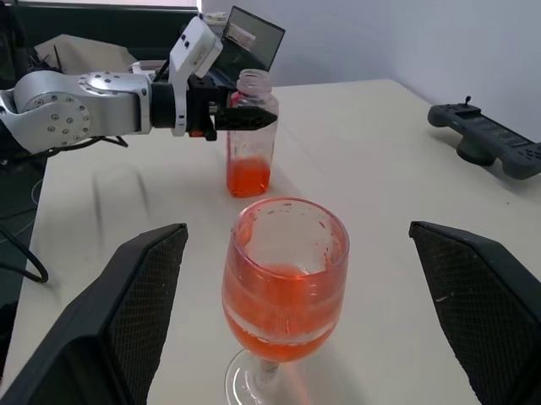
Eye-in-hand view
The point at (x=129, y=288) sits 0.065m from the camera.
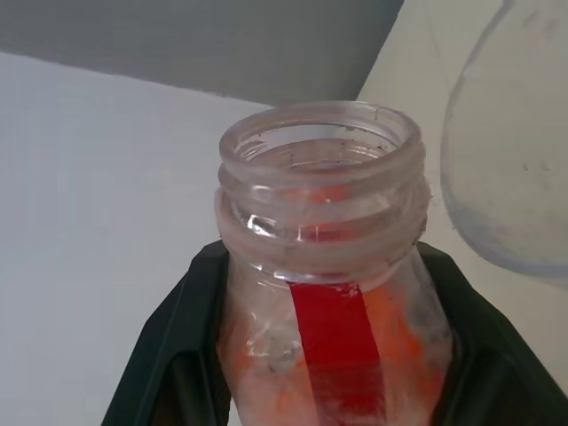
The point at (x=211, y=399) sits 0.065m from the camera.
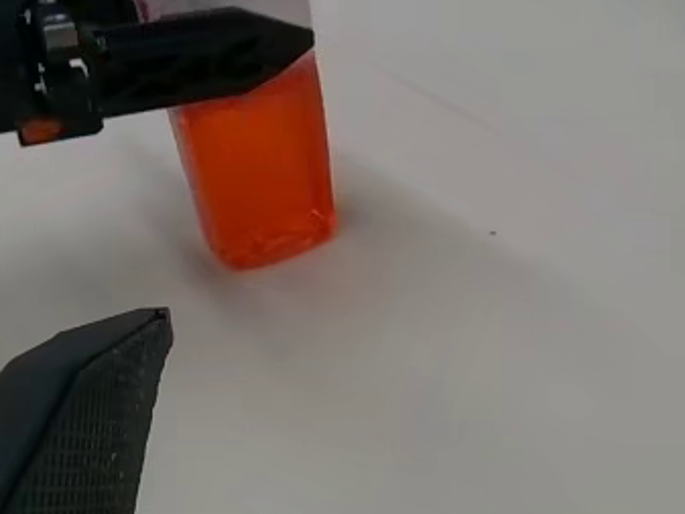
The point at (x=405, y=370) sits 0.279m from the camera.
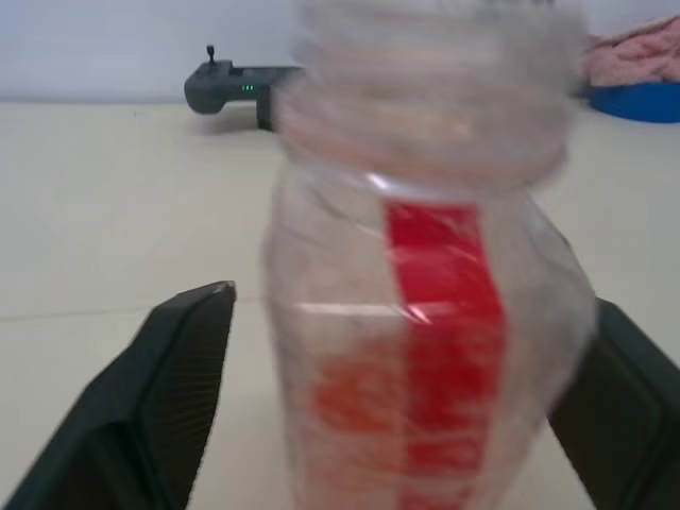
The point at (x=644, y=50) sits 0.527m from the camera.
